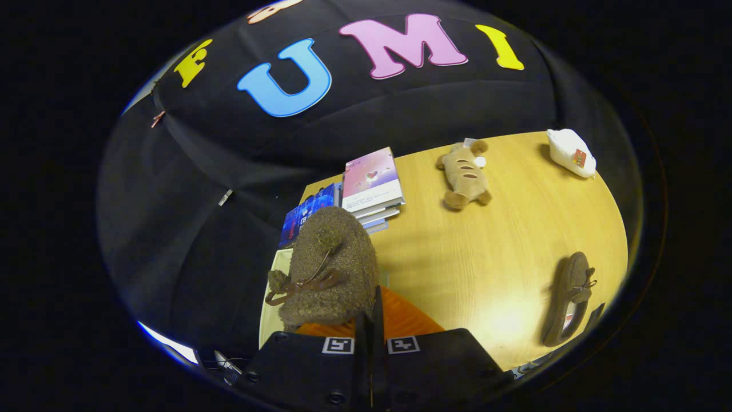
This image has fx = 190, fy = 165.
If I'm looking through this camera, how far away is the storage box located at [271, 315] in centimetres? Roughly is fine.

28 cm

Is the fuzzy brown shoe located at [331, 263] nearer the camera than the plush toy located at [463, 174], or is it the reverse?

The fuzzy brown shoe

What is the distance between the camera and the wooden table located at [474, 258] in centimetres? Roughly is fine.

35 cm

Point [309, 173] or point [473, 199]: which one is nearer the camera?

Point [473, 199]

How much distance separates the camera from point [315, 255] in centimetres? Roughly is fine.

13 cm

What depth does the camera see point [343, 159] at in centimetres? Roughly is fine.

75 cm

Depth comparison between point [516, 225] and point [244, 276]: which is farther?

Point [244, 276]

